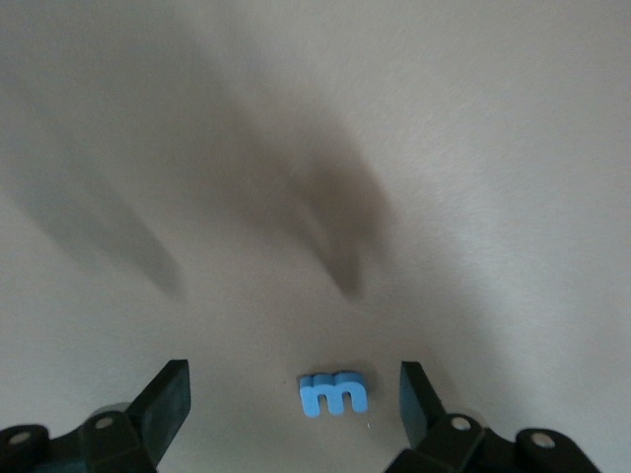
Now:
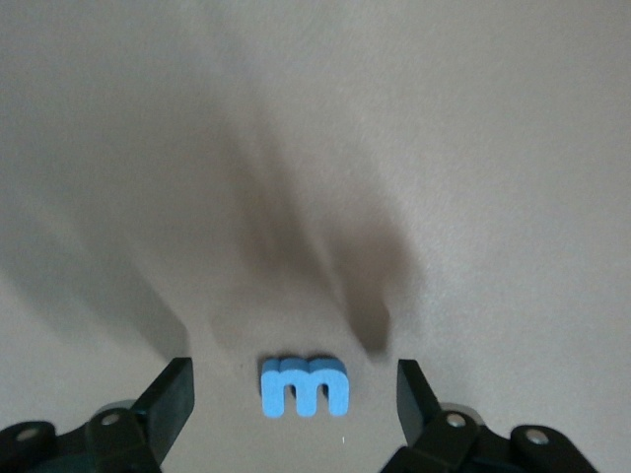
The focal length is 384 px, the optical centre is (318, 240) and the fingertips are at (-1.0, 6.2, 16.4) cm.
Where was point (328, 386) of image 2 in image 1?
[350, 393]
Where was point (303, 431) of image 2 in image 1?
[336, 422]
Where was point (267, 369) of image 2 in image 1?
[303, 384]
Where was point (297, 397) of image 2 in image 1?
[328, 402]
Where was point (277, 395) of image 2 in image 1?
[313, 402]
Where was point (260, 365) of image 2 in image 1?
[298, 381]
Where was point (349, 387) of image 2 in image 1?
[366, 392]
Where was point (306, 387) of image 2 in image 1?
[333, 395]
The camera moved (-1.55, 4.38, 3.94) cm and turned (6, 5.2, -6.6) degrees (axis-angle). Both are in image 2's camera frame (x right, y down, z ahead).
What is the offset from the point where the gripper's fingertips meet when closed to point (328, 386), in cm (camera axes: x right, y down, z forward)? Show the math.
Same point in image 1: (350, 393)
Lens distortion: small
Corrected for the turn = (350, 393) rotated by (-6, -5.2, 6.6) degrees = (295, 442)
Parallax in y = 442 - 386 = 56 px
Pixels from centre = 442 - 240 = 202 px
Depth = (focal length · move down - pixels from centre · move ahead) / parallax = (384 · 4.38 - 202 · 3.94) / 56 = (1681.92 - 795.88) / 56 = 886.04 / 56 = 15.8 cm
Right of the camera = (x - centre x) · depth / focal length = (328 - 318) · 15.8 / 384 = 0.4 cm
Down from the camera = (y - centre y) · depth / focal length = (386 - 240) · 15.8 / 384 = 6.0 cm
From the fingertips = (right, down, depth) - fingertips = (0.4, 6.0, 15.8) - (-1.0, 6.2, 16.4) = (1.4, -0.2, -0.6) cm
Between the fingers? yes
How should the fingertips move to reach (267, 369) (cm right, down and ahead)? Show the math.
Same point in image 1: (303, 384)
Lens distortion: small
Corrected for the turn = (303, 384) rotated by (-6, -5.2, 6.6) degrees = (247, 429)
Parallax in y = 429 - 369 = 60 px
Pixels from centre = 429 - 240 = 189 px
Depth = (focal length · move down - pixels from centre · move ahead) / parallax = (384 · 4.38 - 189 · 3.94) / 60 = (1681.92 - 744.66) / 60 = 937.26 / 60 = 15.6 cm
Right of the camera = (x - centre x) · depth / focal length = (267 - 318) · 15.6 / 384 = -2.1 cm
Down from the camera = (y - centre y) · depth / focal length = (369 - 240) · 15.6 / 384 = 5.2 cm
From the fingertips = (right, down, depth) - fingertips = (-2.1, 5.2, 15.6) - (-1.0, 6.2, 16.4) = (-1.1, -1.0, -0.8) cm
Between the fingers? maybe
